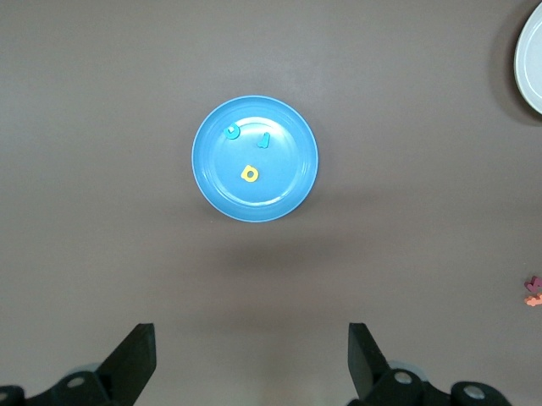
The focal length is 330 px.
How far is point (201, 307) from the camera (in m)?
0.596
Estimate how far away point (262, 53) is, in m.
0.502
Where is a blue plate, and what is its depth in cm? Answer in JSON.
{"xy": [255, 151], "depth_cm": 52.9}
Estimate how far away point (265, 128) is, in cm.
52.0
